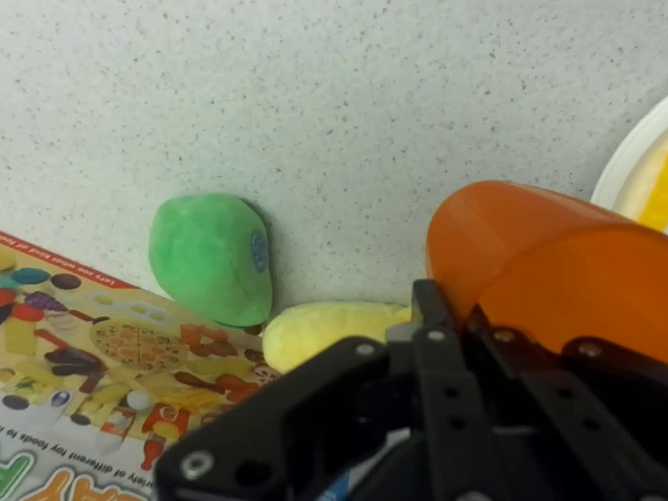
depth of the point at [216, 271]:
10.1 inches
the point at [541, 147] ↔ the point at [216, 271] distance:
7.0 inches
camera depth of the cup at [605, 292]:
6.7 inches
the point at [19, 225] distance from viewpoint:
12.7 inches
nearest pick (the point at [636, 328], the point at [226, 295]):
the point at [636, 328]
